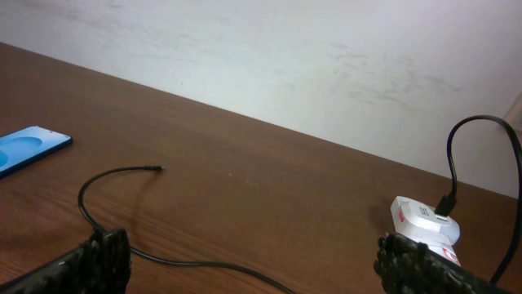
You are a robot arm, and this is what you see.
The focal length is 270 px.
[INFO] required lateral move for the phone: left
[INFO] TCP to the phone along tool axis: 273 mm
